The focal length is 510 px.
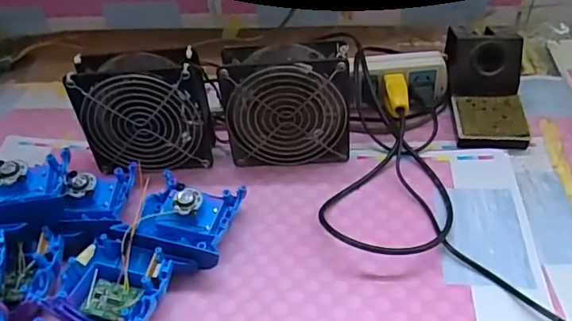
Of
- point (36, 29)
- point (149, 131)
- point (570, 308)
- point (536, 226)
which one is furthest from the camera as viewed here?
point (36, 29)

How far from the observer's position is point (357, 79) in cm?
55.6

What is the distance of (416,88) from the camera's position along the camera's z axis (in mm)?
567

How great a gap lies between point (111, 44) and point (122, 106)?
294 mm

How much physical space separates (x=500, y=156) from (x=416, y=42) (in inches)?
9.18

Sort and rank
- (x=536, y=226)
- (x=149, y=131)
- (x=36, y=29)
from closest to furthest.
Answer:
(x=536, y=226) → (x=149, y=131) → (x=36, y=29)

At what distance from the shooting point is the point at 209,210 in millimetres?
445

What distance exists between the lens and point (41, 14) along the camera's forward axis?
72.1cm

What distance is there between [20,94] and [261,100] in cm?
37.7

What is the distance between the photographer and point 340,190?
0.492 m

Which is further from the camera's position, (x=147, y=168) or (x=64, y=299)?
(x=147, y=168)

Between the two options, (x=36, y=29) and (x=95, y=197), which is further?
(x=36, y=29)

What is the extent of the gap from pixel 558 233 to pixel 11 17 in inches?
28.58

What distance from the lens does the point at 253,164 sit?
1.748ft

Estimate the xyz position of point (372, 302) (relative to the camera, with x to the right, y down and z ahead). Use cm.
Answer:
(6.8, 11.0, 39.7)

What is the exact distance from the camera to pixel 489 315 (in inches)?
14.95

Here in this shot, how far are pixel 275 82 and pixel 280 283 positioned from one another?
178 millimetres

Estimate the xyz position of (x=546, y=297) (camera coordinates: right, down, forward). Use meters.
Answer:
(0.197, 0.104, 0.387)

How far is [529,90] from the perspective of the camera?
0.594 meters

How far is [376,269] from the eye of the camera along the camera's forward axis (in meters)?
0.418

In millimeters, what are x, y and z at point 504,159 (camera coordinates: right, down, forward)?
(215, -1, 501)

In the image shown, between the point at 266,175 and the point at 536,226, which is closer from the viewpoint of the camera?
the point at 536,226

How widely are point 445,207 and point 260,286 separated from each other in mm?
179
